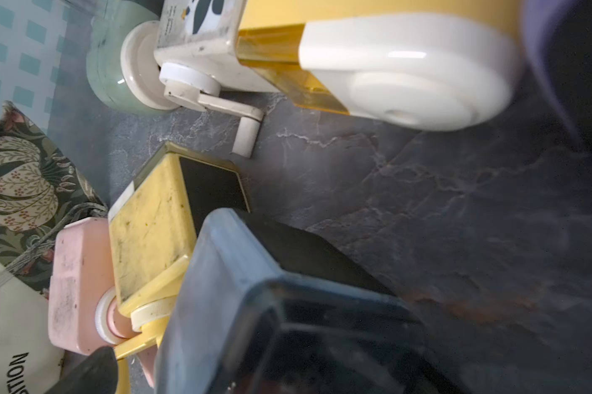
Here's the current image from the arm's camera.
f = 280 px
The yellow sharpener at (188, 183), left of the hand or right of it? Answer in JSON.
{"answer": "left"}
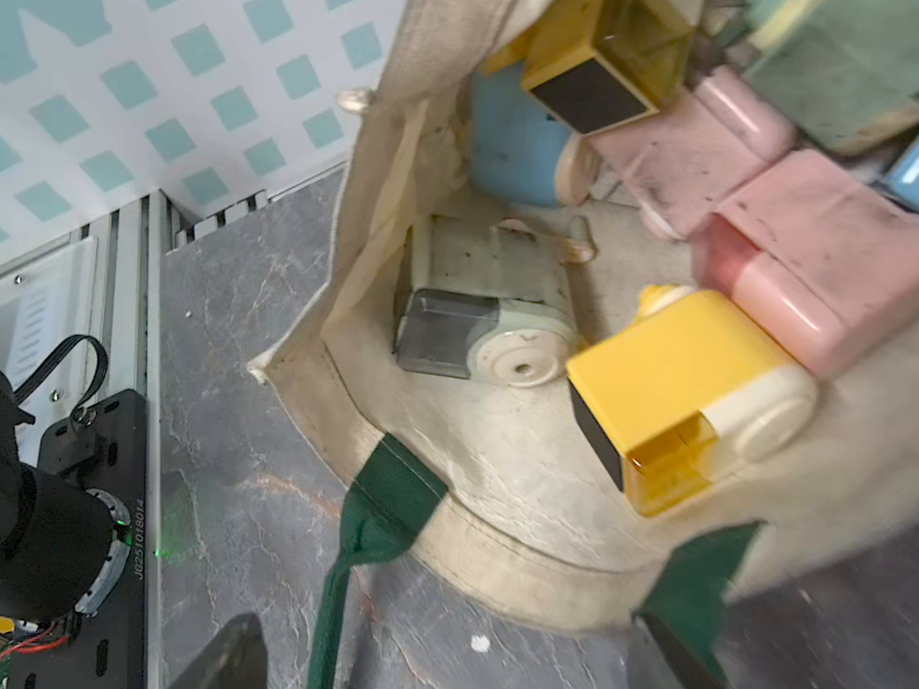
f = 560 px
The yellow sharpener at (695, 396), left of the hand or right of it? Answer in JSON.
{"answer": "right"}
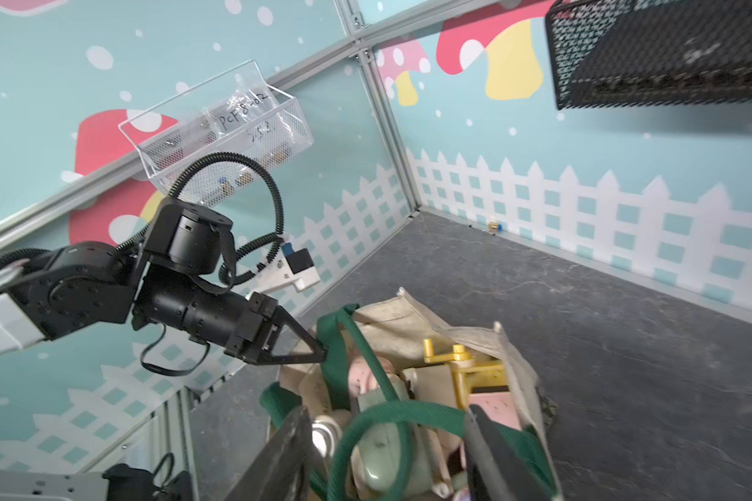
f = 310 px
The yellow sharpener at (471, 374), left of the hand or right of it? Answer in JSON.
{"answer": "right"}
